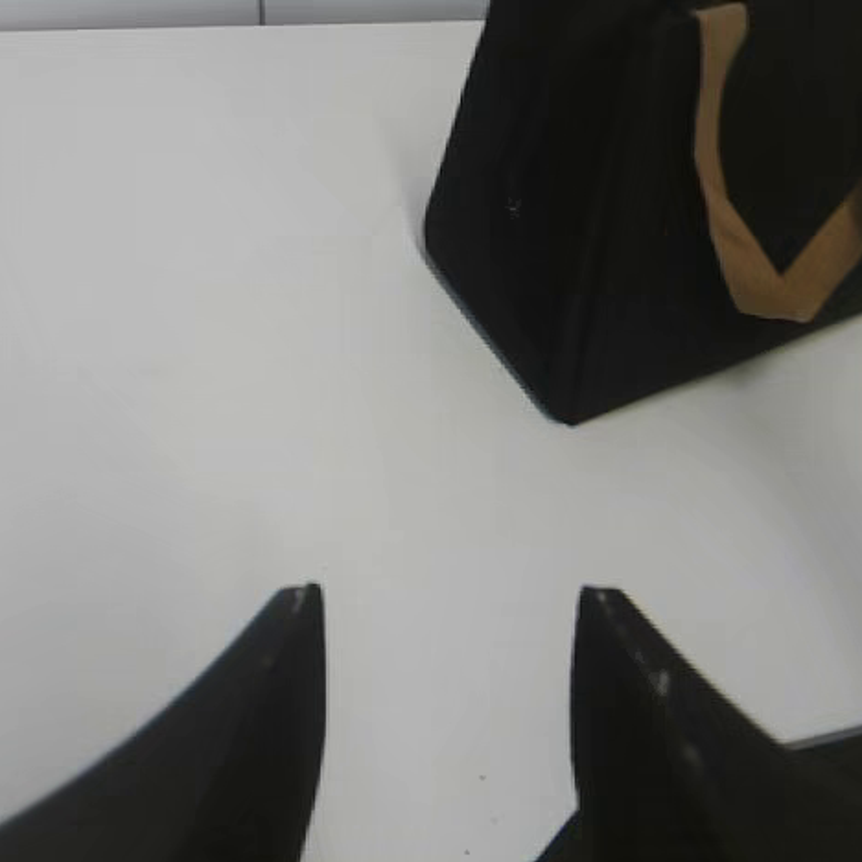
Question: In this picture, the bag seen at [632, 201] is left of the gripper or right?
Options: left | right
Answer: right

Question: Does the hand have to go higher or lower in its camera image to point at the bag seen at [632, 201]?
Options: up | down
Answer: up

